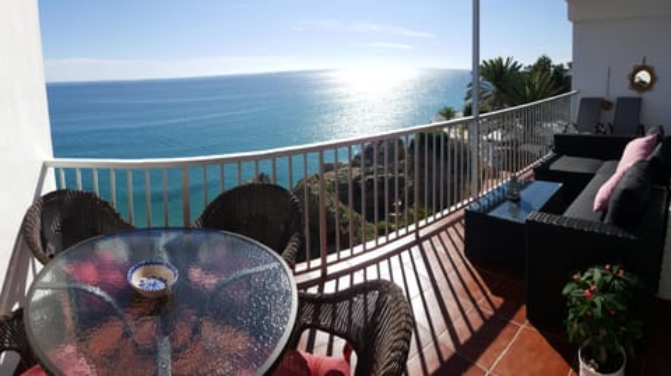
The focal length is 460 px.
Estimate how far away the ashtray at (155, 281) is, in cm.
172.6
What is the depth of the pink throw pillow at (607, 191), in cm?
285.4
